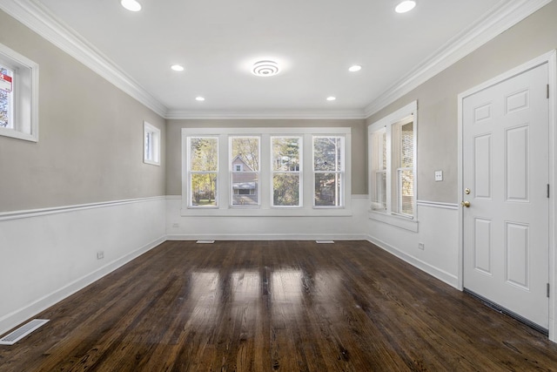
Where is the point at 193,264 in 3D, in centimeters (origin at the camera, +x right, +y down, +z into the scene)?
(-127, 118, 402)

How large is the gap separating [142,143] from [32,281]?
2755 millimetres

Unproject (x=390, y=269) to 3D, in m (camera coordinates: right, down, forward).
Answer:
(1.58, 1.18, 3.78)

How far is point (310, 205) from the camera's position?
19.1 feet

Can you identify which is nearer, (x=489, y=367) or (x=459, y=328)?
(x=489, y=367)

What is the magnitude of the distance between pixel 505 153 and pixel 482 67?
958 mm

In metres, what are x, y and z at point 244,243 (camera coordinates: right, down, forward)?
(-0.69, 1.16, 5.41)

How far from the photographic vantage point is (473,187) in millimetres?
2896

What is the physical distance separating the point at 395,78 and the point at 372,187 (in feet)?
7.36

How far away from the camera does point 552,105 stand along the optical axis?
6.82 ft

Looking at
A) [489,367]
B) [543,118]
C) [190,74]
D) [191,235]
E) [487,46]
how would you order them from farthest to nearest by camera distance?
[191,235] → [190,74] → [487,46] → [543,118] → [489,367]

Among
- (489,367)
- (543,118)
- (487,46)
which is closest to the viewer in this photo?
(489,367)

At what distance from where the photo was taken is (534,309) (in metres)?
2.23

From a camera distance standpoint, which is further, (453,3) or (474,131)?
(474,131)

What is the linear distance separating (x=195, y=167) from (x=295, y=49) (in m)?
3.57

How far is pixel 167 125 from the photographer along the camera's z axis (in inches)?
227

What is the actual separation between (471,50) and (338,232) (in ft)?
12.8

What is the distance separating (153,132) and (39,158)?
2926mm

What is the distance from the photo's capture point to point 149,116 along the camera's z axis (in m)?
4.97

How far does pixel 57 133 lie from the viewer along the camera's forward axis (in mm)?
2766

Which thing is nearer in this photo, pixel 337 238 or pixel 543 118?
pixel 543 118

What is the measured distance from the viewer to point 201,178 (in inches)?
230

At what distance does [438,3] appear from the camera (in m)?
2.35
